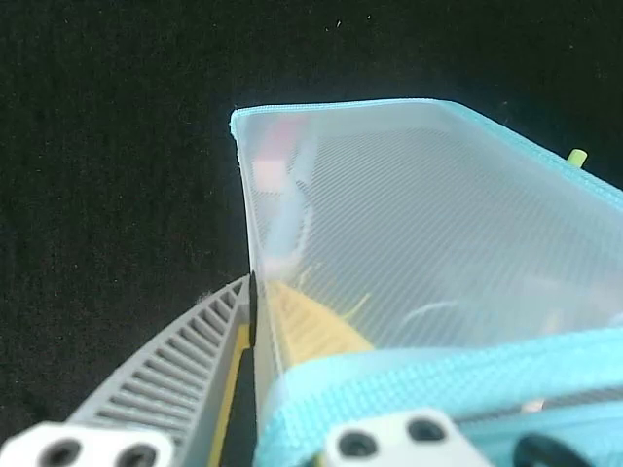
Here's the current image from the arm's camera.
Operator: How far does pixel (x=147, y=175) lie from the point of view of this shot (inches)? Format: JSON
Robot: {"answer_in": 9.2}
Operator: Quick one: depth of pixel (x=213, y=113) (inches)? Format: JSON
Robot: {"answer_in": 9.1}
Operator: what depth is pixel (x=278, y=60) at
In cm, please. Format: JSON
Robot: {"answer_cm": 23.0}
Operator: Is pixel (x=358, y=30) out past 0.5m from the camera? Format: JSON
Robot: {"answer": false}
